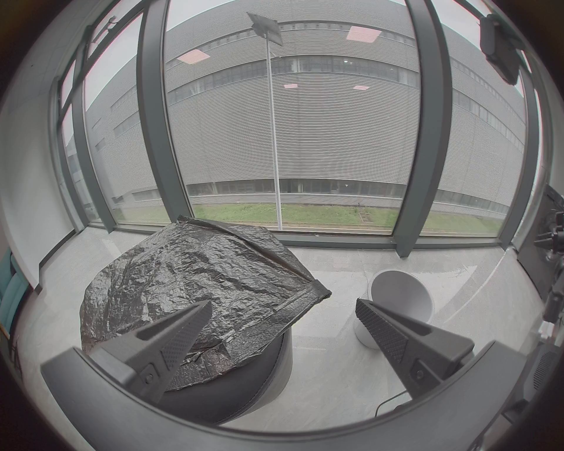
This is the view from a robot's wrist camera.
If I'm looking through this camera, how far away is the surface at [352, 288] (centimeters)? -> 64.9 cm.
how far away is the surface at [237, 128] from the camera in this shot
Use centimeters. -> 66.6 cm.
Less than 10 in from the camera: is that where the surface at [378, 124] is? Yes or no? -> No.
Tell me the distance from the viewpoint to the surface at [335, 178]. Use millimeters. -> 747 mm.
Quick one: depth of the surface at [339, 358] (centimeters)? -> 40.6 cm.
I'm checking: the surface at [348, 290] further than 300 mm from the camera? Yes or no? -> Yes.
